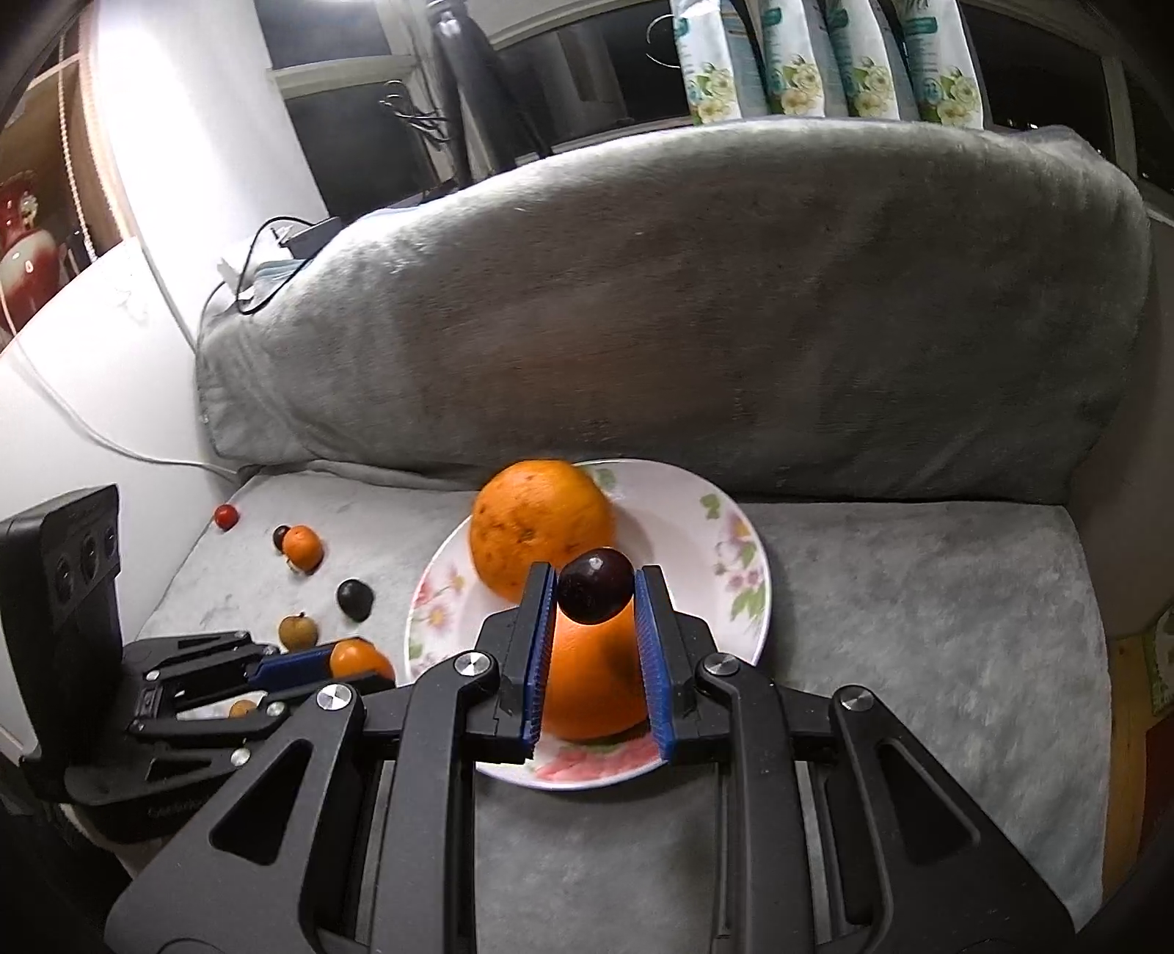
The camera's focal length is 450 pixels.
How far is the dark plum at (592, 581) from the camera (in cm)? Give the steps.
Real span ≈ 1.9 cm
Edges: (576, 558), (615, 616)
Apparent span = √((615 - 576)² + (616 - 558)²) = 70 px
Distance from the camera = focal length · real span / apparent span = 450 · 1.9 / 70 = 12.2 cm
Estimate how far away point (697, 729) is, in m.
0.067
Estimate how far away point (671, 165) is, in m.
0.151
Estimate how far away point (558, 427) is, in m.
0.265
